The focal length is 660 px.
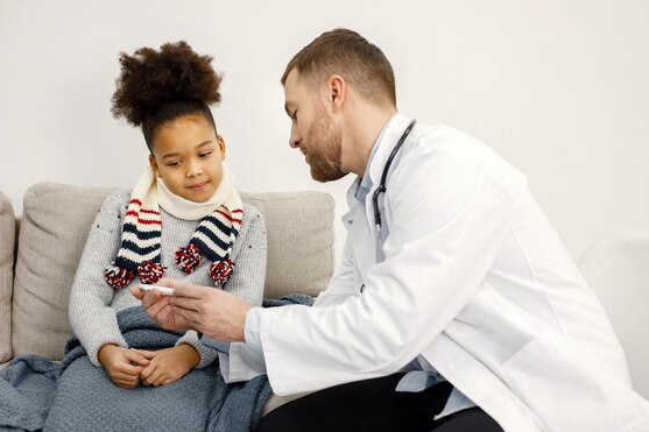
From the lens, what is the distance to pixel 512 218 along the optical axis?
1160 millimetres

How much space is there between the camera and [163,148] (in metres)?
1.78

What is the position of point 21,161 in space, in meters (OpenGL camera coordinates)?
(-1.04, 0.19, -2.28)

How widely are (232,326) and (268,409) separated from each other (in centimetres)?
38

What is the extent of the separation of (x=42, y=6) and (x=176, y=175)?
0.93 m

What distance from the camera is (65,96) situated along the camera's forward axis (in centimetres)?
228

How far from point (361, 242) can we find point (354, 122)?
27cm

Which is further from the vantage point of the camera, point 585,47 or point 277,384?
point 585,47

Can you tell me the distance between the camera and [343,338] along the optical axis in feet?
3.69

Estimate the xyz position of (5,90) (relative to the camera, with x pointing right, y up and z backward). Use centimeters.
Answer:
(-108, 43, -227)

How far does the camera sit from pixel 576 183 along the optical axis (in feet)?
8.00

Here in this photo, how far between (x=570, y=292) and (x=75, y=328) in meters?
1.17

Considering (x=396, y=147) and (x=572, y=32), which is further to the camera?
(x=572, y=32)

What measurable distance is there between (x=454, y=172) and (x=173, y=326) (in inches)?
26.0

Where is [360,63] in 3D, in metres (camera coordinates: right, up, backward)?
(0.08, 0.33, -1.43)

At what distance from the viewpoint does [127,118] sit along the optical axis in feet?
6.13

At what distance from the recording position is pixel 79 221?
6.48 feet

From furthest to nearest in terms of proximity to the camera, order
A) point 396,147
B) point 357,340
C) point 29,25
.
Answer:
point 29,25 > point 396,147 > point 357,340

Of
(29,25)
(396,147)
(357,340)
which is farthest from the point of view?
(29,25)

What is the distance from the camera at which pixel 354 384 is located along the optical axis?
4.56ft

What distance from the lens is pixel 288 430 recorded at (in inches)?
50.2

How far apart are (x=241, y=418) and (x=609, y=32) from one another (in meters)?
1.91

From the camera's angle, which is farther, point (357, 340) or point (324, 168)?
point (324, 168)
